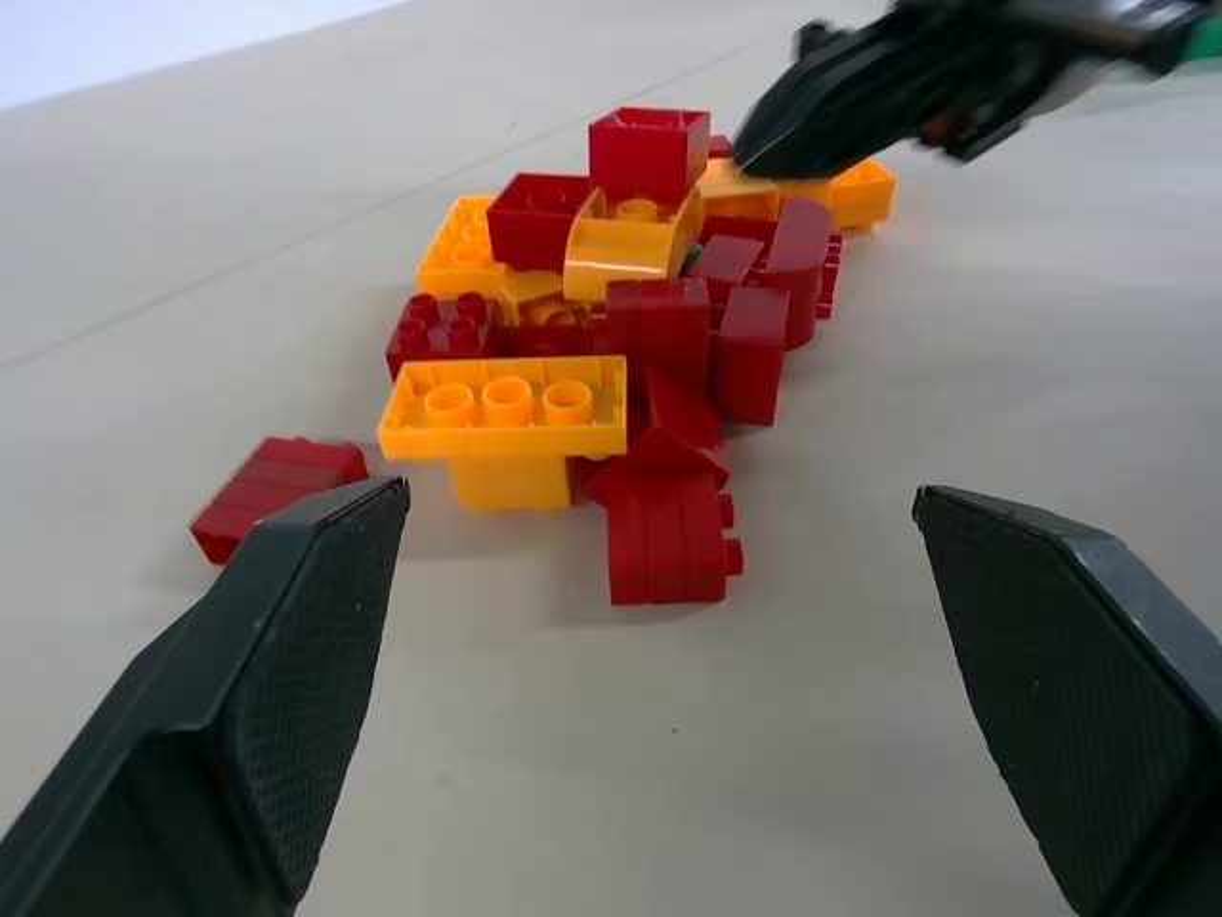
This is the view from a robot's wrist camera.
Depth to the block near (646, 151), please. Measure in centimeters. 21.7
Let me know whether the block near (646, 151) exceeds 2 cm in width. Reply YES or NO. YES
